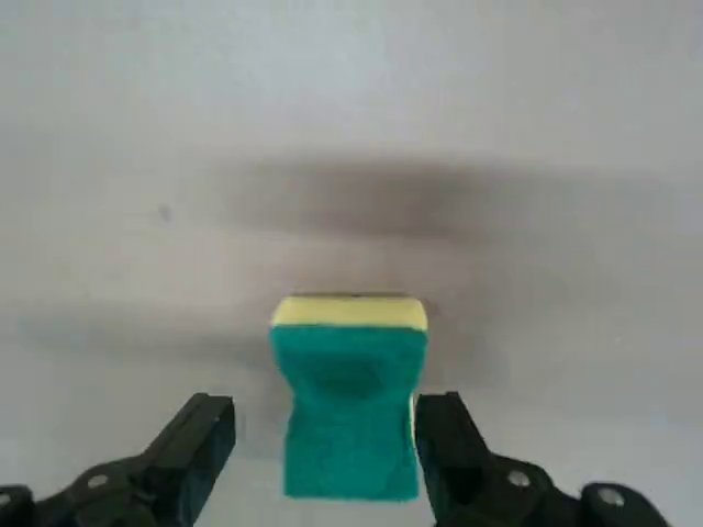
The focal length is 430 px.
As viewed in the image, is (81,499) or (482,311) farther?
(482,311)

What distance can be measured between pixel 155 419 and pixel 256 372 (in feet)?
0.225

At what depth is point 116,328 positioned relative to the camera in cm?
22.2

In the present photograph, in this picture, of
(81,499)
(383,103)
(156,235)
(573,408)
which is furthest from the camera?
(573,408)

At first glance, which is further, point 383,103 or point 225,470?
point 225,470

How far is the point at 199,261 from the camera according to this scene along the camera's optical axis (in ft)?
0.684

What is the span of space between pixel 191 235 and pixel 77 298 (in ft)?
0.239

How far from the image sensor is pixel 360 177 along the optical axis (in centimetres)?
19.3

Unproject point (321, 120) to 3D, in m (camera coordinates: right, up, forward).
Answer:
(-0.015, 0.065, 0.186)

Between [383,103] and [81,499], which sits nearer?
[81,499]

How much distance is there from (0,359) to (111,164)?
0.133 m

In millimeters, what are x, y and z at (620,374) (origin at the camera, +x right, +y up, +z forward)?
(139, -56, 220)

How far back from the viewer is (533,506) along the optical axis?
8.5cm

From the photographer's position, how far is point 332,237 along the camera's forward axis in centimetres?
20.2

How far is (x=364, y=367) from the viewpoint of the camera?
0.174 m

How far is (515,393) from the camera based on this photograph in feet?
0.741

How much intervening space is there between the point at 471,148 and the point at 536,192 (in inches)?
1.43

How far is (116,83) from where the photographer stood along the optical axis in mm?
184

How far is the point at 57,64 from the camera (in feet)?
0.598

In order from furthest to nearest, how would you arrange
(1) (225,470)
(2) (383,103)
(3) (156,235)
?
(1) (225,470) > (3) (156,235) > (2) (383,103)

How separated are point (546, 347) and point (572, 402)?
3.8cm

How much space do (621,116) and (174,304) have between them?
226 millimetres

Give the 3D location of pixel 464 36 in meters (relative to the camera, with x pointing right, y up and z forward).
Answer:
(0.045, 0.095, 0.173)
